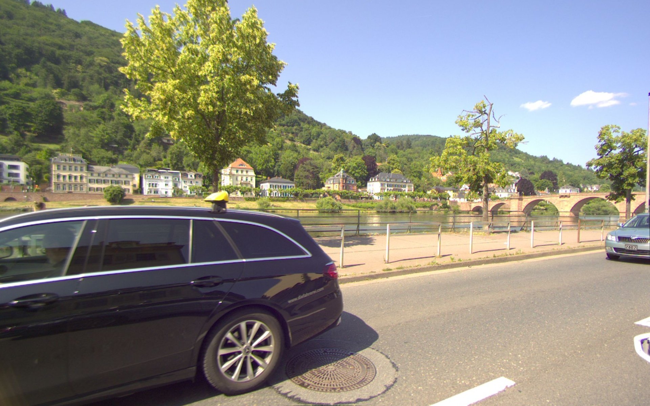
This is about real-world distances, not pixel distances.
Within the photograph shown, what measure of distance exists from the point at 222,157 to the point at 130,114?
2.51 meters

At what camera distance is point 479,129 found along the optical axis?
15.6 metres

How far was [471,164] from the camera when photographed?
16.0 meters

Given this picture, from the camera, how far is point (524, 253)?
10513 mm

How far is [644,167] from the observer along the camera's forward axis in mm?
19395

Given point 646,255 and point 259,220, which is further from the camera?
point 646,255

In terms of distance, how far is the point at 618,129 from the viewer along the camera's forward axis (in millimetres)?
19822

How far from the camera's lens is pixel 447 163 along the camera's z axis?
1709 centimetres

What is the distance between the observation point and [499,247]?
10.9 meters

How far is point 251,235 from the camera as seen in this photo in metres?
2.94

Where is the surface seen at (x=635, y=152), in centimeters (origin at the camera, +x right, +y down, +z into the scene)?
(1815, -299, 1961)

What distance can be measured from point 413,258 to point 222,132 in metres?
5.93

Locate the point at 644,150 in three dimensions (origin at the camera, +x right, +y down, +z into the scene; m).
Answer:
(18.20, -3.02, 19.13)

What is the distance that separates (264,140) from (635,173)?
2268 centimetres

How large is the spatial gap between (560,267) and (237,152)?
9075 millimetres

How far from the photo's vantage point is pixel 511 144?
54.5ft

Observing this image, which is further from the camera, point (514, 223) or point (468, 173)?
point (514, 223)

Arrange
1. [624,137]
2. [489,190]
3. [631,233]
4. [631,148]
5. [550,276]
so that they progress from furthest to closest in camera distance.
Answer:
1. [631,148]
2. [624,137]
3. [489,190]
4. [631,233]
5. [550,276]

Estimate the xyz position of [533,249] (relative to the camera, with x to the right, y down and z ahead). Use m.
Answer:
(6.69, 1.38, 10.81)

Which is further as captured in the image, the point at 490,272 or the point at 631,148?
the point at 631,148

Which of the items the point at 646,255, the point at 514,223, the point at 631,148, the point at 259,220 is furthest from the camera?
the point at 631,148

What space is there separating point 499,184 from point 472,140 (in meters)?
2.53

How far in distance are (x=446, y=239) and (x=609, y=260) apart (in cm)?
466
